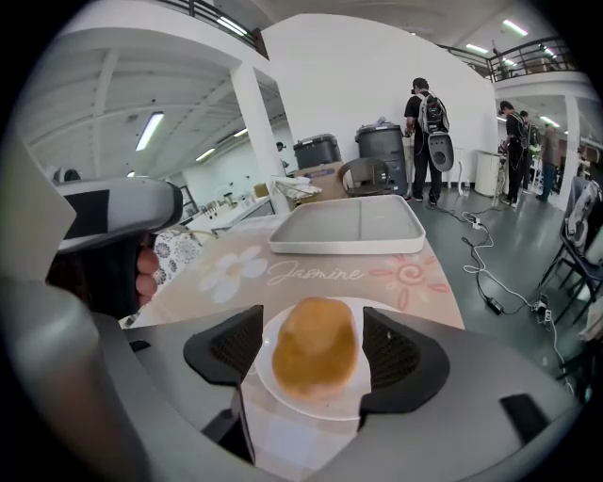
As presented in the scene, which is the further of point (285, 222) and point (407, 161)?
point (407, 161)

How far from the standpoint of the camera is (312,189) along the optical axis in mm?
1280

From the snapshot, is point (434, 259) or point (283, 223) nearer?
point (434, 259)

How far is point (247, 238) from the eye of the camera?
40.9 cm

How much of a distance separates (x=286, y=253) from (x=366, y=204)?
245 mm

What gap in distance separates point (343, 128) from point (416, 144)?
1097mm

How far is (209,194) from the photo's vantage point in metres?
4.970

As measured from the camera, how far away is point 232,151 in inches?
164.79

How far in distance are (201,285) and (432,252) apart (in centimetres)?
45.4

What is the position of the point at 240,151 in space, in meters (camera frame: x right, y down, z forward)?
(-2.252, -3.086, 4.156)

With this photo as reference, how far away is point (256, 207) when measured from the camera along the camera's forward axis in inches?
59.33

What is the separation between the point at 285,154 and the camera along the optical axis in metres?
4.254

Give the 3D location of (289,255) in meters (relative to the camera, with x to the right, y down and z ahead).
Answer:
(-0.033, 0.030, 0.284)

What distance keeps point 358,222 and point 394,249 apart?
0.357 ft

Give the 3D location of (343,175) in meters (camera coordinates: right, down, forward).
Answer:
(0.408, -0.717, 1.454)

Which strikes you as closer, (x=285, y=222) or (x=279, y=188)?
(x=285, y=222)

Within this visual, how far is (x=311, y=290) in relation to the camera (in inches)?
7.80

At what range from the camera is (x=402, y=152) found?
1311 mm

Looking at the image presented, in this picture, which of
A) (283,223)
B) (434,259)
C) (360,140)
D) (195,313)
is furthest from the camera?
(360,140)

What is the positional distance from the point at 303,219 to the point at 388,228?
0.706 ft

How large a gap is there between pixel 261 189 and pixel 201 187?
2.660 metres

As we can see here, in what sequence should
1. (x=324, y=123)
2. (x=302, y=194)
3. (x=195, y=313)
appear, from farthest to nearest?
(x=324, y=123), (x=302, y=194), (x=195, y=313)

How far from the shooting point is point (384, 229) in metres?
0.250
